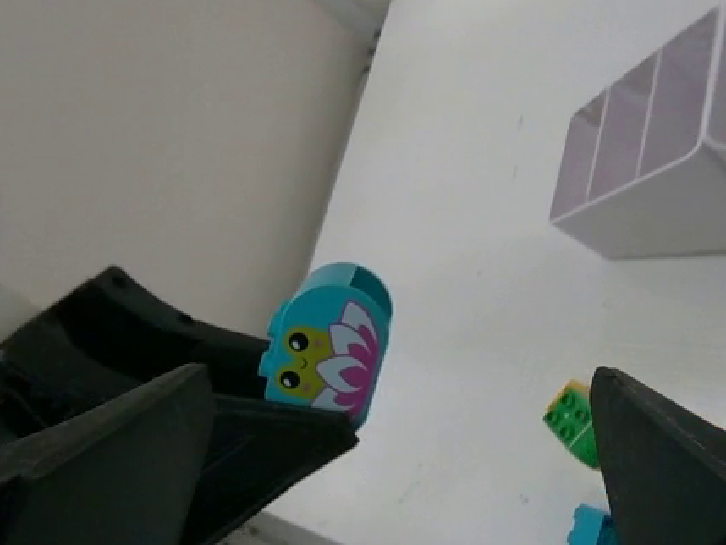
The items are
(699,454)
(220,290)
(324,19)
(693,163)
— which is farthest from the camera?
(324,19)

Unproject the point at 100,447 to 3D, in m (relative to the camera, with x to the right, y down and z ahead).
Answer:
(-0.040, 0.027, 0.103)

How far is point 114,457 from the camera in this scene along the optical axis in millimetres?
107

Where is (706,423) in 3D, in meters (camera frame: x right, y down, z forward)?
(0.056, 0.025, 0.102)

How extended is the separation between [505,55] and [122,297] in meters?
0.550

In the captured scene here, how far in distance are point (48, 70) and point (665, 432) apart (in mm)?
786

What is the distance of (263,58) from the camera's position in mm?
896

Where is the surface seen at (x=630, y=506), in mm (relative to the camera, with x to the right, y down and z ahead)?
(49, 43, 117)

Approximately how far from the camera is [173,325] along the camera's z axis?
0.282 m

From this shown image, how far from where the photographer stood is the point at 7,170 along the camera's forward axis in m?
0.716

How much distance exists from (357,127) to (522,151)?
312 mm

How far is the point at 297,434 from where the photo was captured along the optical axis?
236 mm

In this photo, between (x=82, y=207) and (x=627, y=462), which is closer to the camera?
(x=627, y=462)

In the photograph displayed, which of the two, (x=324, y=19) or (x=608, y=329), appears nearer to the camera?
(x=608, y=329)

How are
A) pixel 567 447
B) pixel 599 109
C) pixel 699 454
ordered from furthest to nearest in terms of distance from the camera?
1. pixel 599 109
2. pixel 567 447
3. pixel 699 454

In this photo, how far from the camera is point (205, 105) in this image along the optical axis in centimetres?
84.5

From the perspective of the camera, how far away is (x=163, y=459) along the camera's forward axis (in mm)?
126

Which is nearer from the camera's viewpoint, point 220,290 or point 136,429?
point 136,429

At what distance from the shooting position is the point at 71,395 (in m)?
0.227

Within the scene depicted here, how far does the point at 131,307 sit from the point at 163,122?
1.914 feet

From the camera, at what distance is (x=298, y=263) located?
0.906 m

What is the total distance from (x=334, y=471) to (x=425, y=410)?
0.430 ft

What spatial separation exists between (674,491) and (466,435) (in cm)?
47.3
